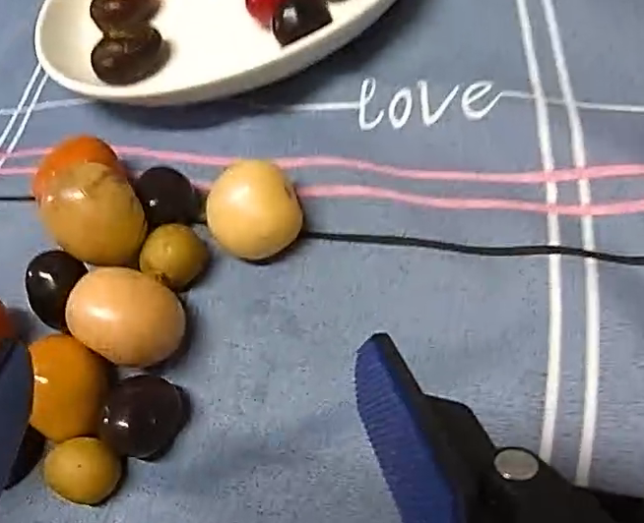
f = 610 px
Pixel x=145, y=212 lies at roughly 253 millimeters from the camera.
In camera coordinates, pixel x=355, y=262 has a depth of 232 millimeters.
Straight-line distance, pixel x=355, y=262 to pixel x=145, y=212: 94 millimeters.
The distance between the lens and pixel x=12, y=384 is 101 millimeters.
A straight line from pixel x=12, y=384 to pixel x=202, y=80 would be 191 millimeters long.
Taking depth into account, pixel x=308, y=306 and pixel x=219, y=342 are 37 millimeters apart.
